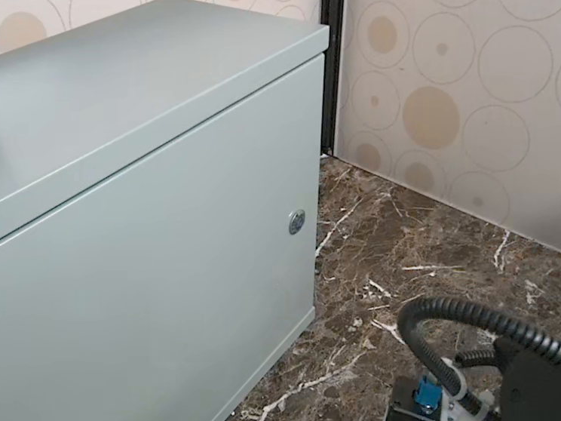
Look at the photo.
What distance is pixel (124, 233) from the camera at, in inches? 13.2
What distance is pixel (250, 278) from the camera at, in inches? 19.6
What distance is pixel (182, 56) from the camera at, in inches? 16.2
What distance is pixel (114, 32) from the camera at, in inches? 18.5
